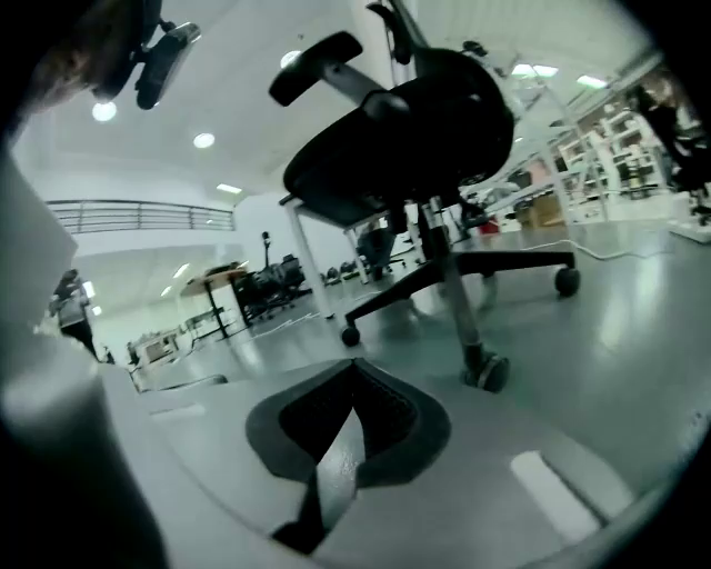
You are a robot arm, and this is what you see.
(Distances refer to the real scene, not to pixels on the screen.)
**Work out how far the spot at (493, 281) is from the spot at (257, 260).**
Around 514 centimeters

**Along the viewing direction, how far away is the spot at (359, 299)?**
Around 121 centimeters

**i need the depth for the spot at (370, 236)**
Around 190 centimeters

